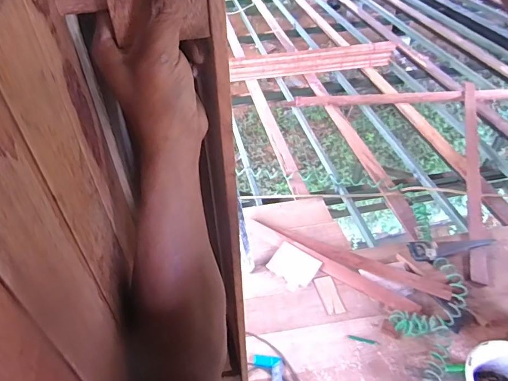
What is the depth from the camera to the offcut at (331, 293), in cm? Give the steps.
Edge pixels: (321, 276), (337, 314)
Physical size across the line of sight ~ 18.7 cm
Apparent size = sqrt((337 - 321)**2 + (314 - 276)**2) = 41 px
Focal length ~ 380 px
Distance = focal length * physical size / apparent size = 380 * 18.7 / 41 = 173.3 cm
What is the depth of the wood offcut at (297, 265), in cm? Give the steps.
Edge pixels: (274, 252), (312, 280)
Physical size across the line of sight ~ 22.8 cm
Apparent size = sqrt((312 - 274)**2 + (280 - 252)**2) = 47 px
Distance = focal length * physical size / apparent size = 380 * 22.8 / 47 = 184.3 cm
